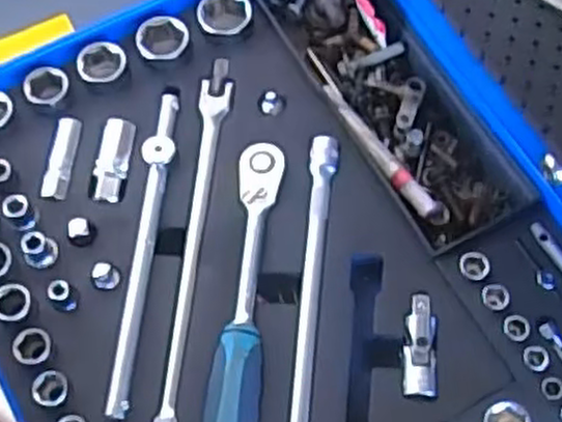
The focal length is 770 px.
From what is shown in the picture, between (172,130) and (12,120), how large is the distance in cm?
11.6

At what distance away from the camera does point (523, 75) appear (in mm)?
500

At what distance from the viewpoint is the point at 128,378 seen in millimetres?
496

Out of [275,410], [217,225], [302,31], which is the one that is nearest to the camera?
[275,410]

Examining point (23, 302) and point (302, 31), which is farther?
point (302, 31)

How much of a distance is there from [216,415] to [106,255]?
0.465ft

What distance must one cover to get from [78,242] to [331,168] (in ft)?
0.61

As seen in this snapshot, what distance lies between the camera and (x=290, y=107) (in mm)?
595

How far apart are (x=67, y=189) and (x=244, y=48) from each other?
174 mm

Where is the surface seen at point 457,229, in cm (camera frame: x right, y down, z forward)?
(12.8, 1.4, 55.2)

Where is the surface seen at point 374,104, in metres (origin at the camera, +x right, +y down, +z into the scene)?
(0.074, -0.082, 0.611)

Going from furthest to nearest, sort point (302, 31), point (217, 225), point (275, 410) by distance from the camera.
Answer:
point (302, 31) → point (217, 225) → point (275, 410)

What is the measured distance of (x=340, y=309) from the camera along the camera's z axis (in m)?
0.52

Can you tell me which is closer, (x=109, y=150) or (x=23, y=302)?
(x=23, y=302)

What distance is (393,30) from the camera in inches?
24.48

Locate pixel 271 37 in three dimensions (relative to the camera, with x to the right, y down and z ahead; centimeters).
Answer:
(-0.7, -13.2, 62.0)

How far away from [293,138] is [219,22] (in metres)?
0.14

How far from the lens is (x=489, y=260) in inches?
20.29

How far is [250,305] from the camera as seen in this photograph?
520 mm

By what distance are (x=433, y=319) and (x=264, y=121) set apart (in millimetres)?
196

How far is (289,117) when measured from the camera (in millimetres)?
591

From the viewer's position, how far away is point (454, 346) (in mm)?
499
